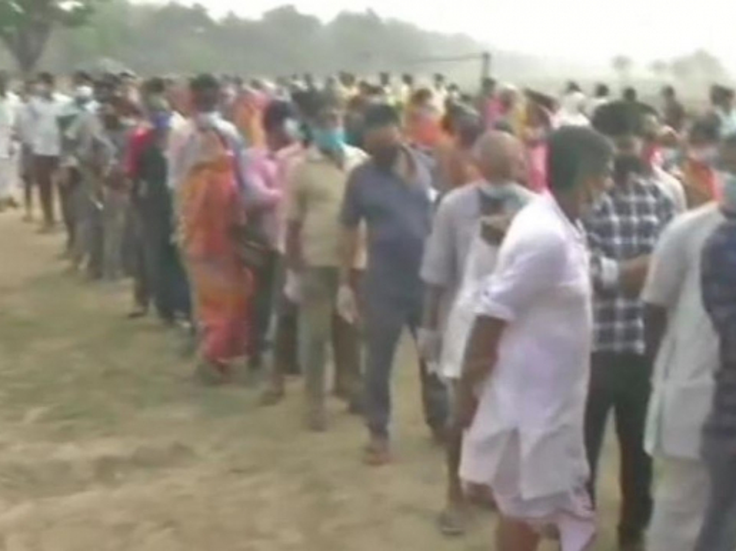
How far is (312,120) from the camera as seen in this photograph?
7.66 metres

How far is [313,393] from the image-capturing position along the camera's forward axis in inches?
308

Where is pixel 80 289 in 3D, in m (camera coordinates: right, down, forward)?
(-2.33, 0.11, 12.45)

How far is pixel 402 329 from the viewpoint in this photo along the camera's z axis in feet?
22.9

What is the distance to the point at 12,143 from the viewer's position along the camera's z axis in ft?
57.7

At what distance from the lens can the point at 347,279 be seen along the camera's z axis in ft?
23.6

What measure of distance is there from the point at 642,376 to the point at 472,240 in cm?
87

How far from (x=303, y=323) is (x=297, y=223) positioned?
1.73ft

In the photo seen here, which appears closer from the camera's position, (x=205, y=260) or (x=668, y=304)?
(x=668, y=304)

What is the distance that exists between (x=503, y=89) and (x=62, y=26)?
144 ft

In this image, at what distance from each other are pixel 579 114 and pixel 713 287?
9100 millimetres

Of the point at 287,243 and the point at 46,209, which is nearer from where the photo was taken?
the point at 287,243

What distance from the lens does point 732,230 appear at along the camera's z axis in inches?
163

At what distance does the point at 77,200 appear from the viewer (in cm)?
1278

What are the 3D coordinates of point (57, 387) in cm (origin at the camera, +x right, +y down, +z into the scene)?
(-185, 67, 916)

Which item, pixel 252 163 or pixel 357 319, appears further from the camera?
pixel 252 163

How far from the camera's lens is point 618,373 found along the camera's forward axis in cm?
544

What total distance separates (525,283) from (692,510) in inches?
38.5

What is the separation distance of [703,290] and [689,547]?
94 cm

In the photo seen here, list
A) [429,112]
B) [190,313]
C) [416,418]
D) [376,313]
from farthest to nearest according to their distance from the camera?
[429,112], [190,313], [416,418], [376,313]

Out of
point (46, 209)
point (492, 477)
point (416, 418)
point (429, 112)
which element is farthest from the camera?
point (46, 209)

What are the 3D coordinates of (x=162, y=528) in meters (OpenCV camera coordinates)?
(-0.86, 1.06, 6.44)

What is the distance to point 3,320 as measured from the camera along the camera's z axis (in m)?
11.4
